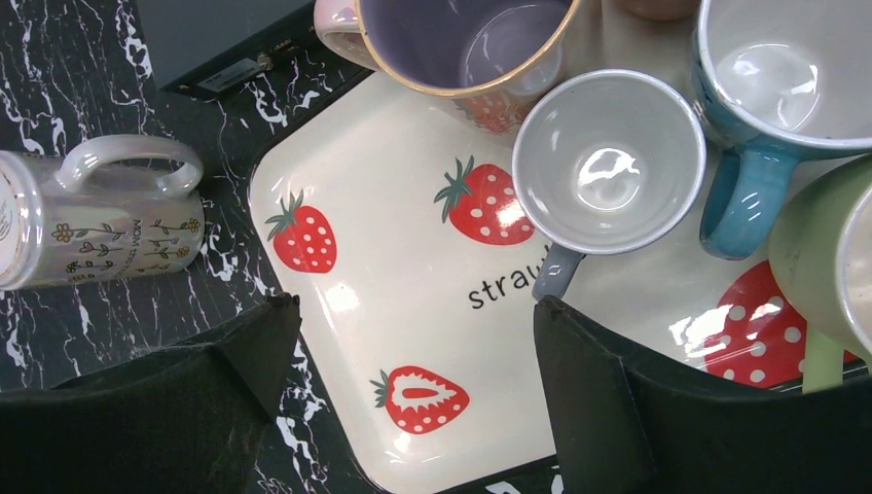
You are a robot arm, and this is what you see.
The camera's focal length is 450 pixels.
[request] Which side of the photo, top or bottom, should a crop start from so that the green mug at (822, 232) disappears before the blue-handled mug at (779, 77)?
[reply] bottom
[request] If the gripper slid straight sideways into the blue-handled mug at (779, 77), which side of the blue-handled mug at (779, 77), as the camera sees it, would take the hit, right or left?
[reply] left
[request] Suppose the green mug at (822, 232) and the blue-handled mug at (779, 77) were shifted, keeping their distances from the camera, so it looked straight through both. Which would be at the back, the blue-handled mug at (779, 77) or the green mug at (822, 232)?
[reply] the blue-handled mug
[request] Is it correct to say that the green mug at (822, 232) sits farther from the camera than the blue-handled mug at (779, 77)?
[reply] no
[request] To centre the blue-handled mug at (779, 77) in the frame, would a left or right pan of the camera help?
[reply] right
